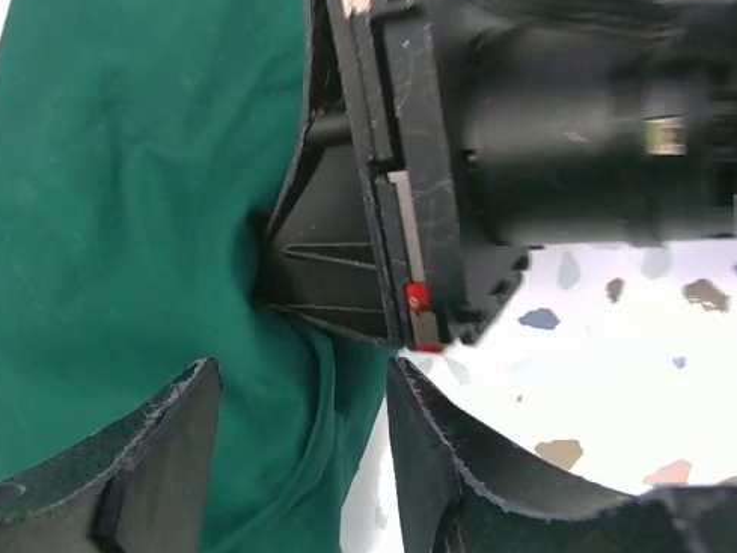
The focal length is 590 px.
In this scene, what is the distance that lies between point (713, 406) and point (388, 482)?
0.140m

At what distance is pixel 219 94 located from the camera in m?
0.204

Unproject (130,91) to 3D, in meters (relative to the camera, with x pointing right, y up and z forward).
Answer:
(-0.087, 0.068, 0.208)

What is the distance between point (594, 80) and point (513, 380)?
16.2 centimetres

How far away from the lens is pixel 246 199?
0.662 ft

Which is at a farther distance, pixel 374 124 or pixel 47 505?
pixel 374 124

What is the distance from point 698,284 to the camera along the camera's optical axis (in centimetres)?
24.4

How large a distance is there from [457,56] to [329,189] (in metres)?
0.056

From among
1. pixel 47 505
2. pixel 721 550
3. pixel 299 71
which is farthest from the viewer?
pixel 299 71

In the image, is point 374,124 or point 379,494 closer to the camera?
point 374,124

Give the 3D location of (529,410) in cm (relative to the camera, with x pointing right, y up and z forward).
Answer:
(6.9, -5.8, 25.8)

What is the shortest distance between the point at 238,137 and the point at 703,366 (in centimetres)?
20.5

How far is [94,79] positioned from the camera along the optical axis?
0.211 meters

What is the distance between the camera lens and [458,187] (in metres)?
0.132

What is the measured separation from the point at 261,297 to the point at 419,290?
0.073 metres

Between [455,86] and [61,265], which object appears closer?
[455,86]

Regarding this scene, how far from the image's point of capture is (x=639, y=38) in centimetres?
11.8

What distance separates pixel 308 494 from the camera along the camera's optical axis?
0.222 metres

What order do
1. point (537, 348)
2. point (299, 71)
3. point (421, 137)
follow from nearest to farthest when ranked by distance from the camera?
point (421, 137) → point (299, 71) → point (537, 348)

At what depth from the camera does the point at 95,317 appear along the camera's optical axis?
211 millimetres

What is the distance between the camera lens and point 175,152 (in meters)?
0.207

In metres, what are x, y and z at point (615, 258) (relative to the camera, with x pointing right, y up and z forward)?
(0.102, 0.008, 0.248)
